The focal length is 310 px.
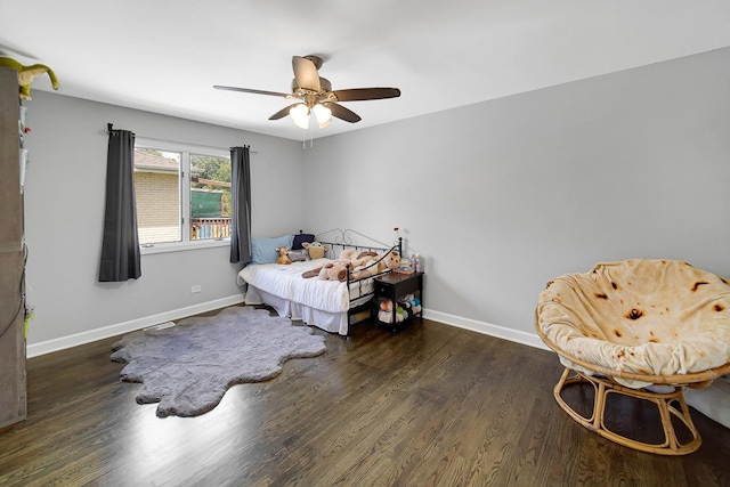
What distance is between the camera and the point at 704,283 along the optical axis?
221 cm

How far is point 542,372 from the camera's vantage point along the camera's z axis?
2.74 m

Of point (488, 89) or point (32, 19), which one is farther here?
point (488, 89)

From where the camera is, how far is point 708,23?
6.61 ft

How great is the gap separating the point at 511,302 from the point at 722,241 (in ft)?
5.46

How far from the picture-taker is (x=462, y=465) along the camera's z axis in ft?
5.78

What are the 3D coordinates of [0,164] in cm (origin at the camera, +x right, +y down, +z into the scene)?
(-239, -52, 205)

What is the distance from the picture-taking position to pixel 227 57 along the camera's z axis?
2.42m

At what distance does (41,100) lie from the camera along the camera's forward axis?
3025mm

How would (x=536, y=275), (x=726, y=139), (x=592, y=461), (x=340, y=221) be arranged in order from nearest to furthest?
(x=592, y=461) < (x=726, y=139) < (x=536, y=275) < (x=340, y=221)

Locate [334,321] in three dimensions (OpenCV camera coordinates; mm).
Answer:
(-349, 895, 3604)

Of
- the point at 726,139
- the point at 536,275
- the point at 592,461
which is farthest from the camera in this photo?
the point at 536,275

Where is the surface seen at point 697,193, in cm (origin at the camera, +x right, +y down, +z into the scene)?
(263, -40, 247)

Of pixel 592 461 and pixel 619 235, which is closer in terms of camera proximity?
pixel 592 461

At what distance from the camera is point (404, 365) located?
2904 mm

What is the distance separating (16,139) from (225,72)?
1496mm

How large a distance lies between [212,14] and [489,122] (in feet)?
9.11

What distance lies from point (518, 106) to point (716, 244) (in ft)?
6.57

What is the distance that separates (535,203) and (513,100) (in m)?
1.10

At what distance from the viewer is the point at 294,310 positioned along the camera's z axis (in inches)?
160

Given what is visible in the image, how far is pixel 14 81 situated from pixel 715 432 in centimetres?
513

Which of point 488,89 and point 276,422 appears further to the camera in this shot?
point 488,89

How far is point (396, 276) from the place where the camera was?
388cm
